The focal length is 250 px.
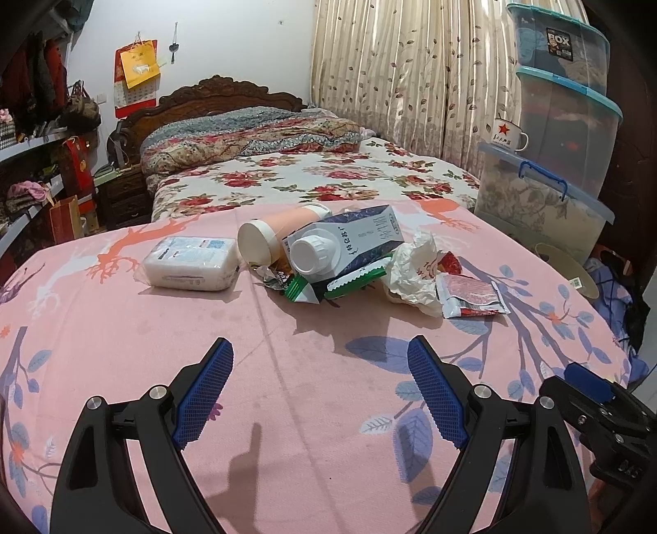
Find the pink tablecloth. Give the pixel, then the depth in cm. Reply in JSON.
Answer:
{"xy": [164, 329], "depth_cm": 19.3}

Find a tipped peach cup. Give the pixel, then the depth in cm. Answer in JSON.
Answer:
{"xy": [271, 236], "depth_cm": 23.6}

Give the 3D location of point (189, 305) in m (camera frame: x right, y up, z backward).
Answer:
(-0.128, -0.028, -0.221)

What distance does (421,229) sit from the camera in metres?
0.416

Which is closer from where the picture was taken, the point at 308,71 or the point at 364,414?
the point at 364,414

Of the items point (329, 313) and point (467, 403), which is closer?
point (467, 403)

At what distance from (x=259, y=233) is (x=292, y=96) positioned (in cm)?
243.3

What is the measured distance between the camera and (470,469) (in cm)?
4.0

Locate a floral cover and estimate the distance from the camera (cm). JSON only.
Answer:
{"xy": [312, 177], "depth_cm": 90.6}

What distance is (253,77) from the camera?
66.37 inches

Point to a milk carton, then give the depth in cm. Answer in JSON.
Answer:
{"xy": [349, 242], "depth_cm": 20.8}

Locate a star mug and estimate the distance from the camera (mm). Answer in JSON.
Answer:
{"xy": [507, 134], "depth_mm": 477}

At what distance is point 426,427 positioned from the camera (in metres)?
0.141

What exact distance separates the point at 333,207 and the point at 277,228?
267mm

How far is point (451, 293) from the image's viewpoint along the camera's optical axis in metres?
0.246

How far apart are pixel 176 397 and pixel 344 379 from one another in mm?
128

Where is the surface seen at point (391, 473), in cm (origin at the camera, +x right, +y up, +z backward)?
(4.2, -12.0, -11.5)

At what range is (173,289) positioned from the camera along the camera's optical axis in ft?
0.775

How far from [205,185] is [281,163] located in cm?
43.1

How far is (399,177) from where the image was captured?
965 millimetres

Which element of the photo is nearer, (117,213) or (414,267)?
(414,267)

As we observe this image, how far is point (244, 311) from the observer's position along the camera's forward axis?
22.1 cm

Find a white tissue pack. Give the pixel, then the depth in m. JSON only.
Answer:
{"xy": [191, 263], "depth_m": 0.222}
